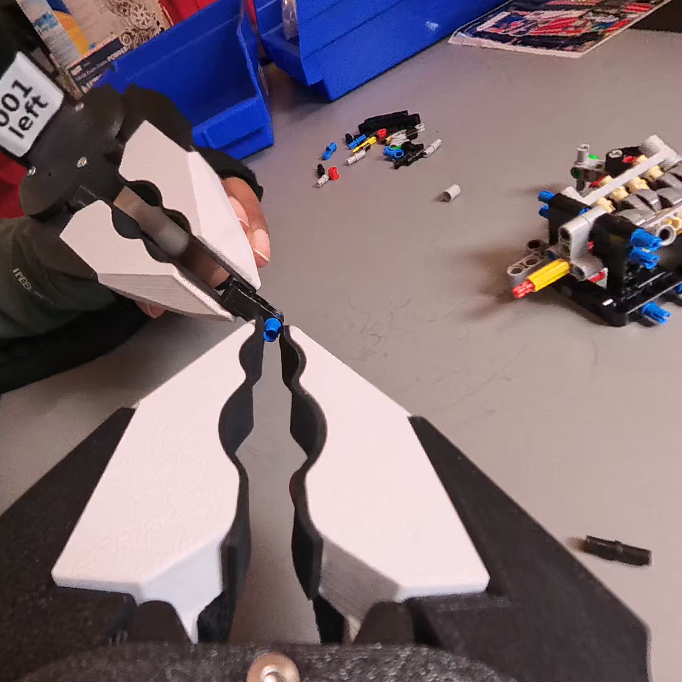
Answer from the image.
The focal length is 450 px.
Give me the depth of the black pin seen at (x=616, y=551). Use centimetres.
14.8 centimeters
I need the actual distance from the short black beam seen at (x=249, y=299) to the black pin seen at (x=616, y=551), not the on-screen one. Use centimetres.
13.8 centimeters
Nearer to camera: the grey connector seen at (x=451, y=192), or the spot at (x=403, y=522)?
The spot at (x=403, y=522)
